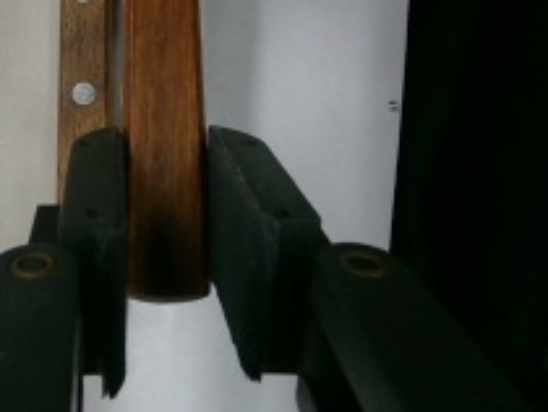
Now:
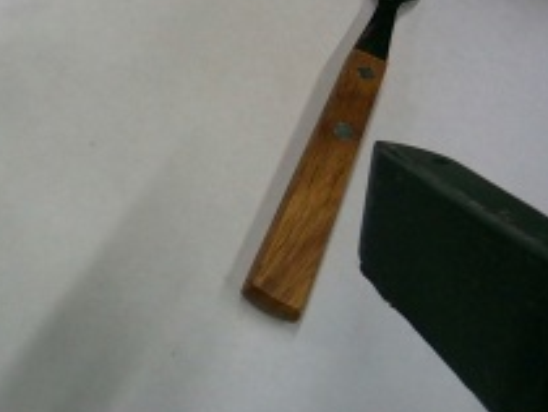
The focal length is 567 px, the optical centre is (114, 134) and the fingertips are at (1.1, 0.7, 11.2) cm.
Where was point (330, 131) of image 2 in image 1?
[70, 97]
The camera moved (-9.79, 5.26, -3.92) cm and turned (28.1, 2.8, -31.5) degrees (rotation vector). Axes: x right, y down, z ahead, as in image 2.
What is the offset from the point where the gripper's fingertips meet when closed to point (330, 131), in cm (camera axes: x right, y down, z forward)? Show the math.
Same point in image 1: (70, 97)
Lens distortion: small
Corrected for the turn = (70, 97) rotated by (-28.1, -2.8, 31.5) degrees = (-14, 347)
Shift in x = -14 − 330 = -344 px
Pixels from centre = -14 − 114 = -128 px
Depth = (focal length × move right − pixels from centre × move ahead) ÷ shift = (567 × (-9.79) − (-128) × (-3.92)) ÷ (-344) = (-5550.93 − 501.76) ÷ (-344) = -6052.69 ÷ (-344) = 17.6 cm
Right of the camera = (x − centre x) × depth ÷ focal length = (330 − 114) × 17.6 ÷ 567 = 6.7 cm
Down from the camera = (y − centre y) × depth ÷ focal length = (131 − 134) × 17.6 ÷ 567 = -0.1 cm
From the fingertips = (right, down, depth) − fingertips = (6.7, -0.1, 17.6) − (1.1, 0.7, 11.2) = (5.6, -0.8, 6.4) cm
Between the fingers? no
